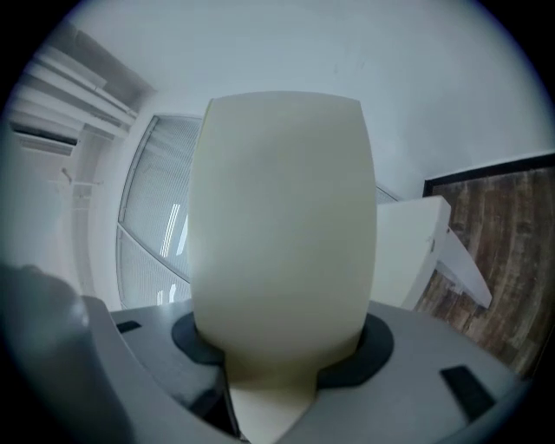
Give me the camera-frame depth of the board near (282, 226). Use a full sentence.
The range from the camera to the board near (282, 226) is 5.4 cm.
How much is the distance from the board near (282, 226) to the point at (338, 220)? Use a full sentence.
The distance separating the board near (282, 226) and the point at (338, 220) is roughly 2.5 cm.
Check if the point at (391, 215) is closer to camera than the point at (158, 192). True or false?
true
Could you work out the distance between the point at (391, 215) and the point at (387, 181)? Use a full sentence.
In the real scene, the point at (391, 215) and the point at (387, 181) are separated by 71.7 cm, point to point.
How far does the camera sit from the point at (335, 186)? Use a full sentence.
Judging by eye, the point at (335, 186) is 5.4 cm from the camera.
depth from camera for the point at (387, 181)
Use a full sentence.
The distance between the lens and the point at (387, 181) is 63.5 cm.
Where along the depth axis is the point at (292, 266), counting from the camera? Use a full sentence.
The point at (292, 266) has a depth from the camera of 5.4 cm.
